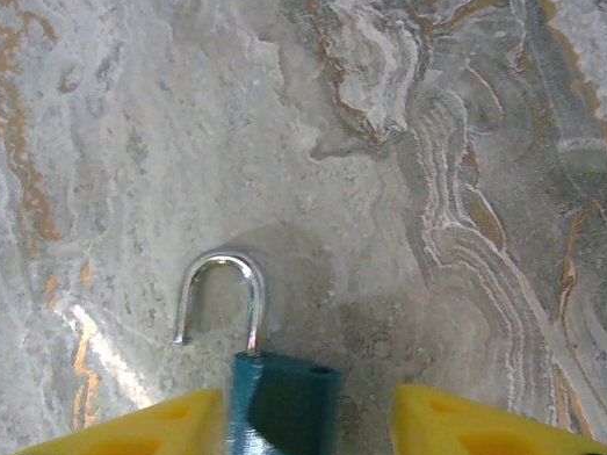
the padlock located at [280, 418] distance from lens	9.4 cm
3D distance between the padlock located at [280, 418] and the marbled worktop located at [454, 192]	6.5 cm
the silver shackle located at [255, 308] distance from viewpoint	10.7 cm
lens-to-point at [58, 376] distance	11.0 cm
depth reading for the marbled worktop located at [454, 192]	10.7 cm
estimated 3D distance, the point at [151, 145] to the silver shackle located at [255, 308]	4.7 cm
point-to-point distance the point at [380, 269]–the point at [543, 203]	4.2 cm
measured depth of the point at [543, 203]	10.6 cm
